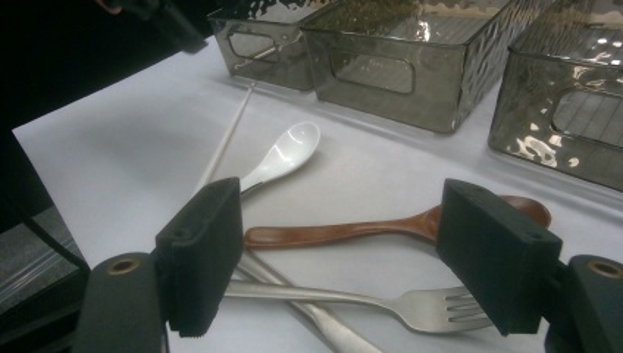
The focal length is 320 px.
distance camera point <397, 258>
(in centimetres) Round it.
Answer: 19cm
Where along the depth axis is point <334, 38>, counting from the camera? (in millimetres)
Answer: 275mm
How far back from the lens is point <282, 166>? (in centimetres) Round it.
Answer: 27cm
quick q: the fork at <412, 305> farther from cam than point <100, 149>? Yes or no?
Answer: no
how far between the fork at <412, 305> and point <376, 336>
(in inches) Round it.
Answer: 1in
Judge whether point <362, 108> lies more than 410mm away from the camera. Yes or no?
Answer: no
